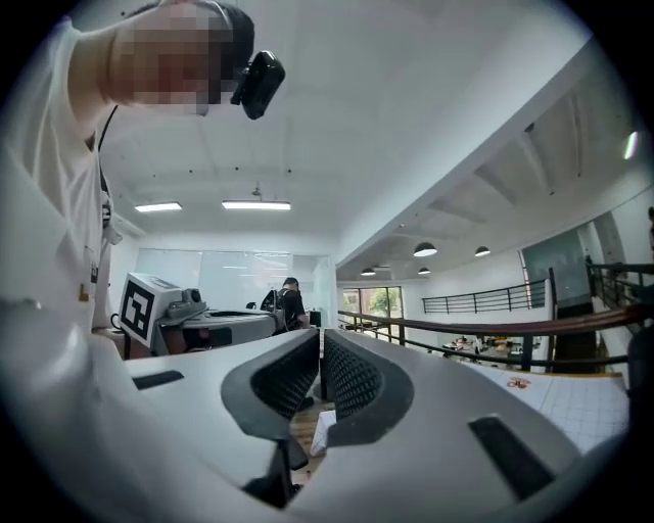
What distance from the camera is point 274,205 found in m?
2.437

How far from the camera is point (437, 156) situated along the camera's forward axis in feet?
3.300

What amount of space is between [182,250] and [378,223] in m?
4.225

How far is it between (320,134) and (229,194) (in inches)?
93.37

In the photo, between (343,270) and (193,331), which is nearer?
(193,331)

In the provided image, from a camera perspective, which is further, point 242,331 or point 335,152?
point 335,152

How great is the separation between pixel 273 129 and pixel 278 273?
274.8cm

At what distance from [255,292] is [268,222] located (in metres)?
1.663

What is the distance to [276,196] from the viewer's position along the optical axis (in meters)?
3.251

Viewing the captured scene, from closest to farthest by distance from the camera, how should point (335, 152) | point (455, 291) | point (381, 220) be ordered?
1. point (381, 220)
2. point (335, 152)
3. point (455, 291)

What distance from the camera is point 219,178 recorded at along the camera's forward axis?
258.6cm

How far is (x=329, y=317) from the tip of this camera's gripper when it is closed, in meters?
3.440

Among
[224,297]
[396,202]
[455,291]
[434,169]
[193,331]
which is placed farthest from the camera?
[455,291]

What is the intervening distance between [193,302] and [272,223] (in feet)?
12.007

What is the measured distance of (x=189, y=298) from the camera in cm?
16.1

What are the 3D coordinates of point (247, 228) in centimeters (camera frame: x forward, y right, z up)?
(339.7, -182.5, 64.8)

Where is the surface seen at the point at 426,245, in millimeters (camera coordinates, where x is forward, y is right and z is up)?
(2845, 2091, 207)

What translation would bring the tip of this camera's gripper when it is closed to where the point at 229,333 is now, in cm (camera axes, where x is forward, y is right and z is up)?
(3.1, -9.4, -2.9)

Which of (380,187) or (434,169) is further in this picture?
(380,187)

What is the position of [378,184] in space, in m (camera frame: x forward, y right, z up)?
(1.957, 0.738, 0.985)

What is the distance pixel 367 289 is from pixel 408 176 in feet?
17.488

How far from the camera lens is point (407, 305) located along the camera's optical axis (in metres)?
6.092

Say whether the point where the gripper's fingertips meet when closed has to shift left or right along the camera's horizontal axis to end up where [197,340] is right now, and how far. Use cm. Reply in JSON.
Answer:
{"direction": "left", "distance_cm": 13.0}

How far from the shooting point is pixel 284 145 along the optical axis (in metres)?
2.185

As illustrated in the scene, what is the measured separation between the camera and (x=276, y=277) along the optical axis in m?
3.319

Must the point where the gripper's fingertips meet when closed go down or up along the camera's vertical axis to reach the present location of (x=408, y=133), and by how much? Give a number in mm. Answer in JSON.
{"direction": "up", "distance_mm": 1375}

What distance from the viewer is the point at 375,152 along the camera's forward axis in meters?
1.962
